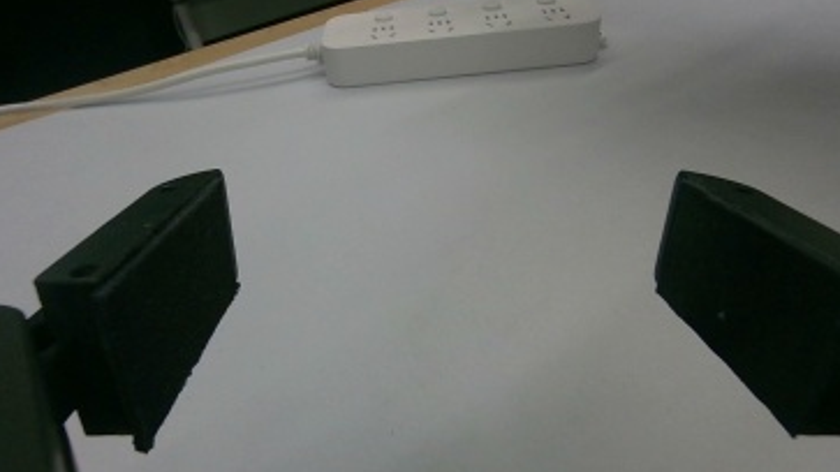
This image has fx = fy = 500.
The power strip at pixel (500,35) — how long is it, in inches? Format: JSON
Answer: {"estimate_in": 8}
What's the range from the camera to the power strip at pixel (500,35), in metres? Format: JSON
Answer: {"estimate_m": 0.36}
